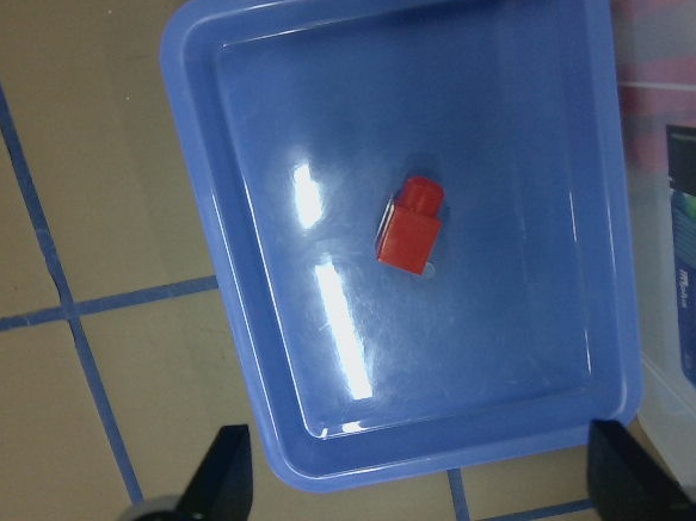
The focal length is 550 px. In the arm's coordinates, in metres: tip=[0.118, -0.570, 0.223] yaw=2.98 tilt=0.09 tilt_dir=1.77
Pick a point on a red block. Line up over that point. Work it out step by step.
Red block: at (411, 225)
Where the gripper would land: (385, 269)
Offset right in the picture: about 0.016 m
Offset up in the picture: about 0.027 m
Picture right, in the arm's axes = (cos(yaw), sin(yaw)) = (cos(2.98), sin(2.98)) = (-0.987, 0.161)
Picture up, in the arm's axes = (-sin(yaw), cos(yaw)) = (-0.161, -0.987)
Move = offset right * picture right + offset up * picture up = 0.016 * (-0.987, 0.161) + 0.027 * (-0.161, -0.987) = (-0.020, -0.024) m
Target = tip + move = (0.118, -0.570) + (-0.020, -0.024) = (0.098, -0.594) m
Distance to move = sqrt((-0.020)^2 + (-0.024)^2) = 0.031 m
Lined up before moving (within 0.02 m)? 0.031 >= 0.02, so no
